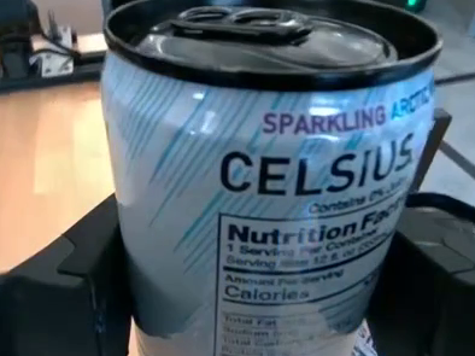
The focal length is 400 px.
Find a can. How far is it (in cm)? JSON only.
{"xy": [268, 82], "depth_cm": 5.4}
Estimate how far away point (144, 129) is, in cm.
6.1
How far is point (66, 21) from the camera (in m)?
1.860
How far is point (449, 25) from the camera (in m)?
2.919
